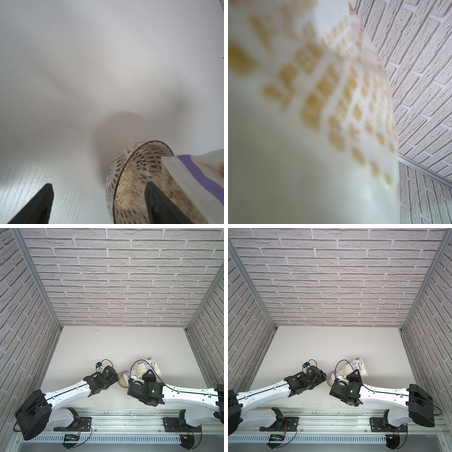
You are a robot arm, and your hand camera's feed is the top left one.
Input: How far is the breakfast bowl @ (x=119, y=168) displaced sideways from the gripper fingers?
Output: 1.9 centimeters right
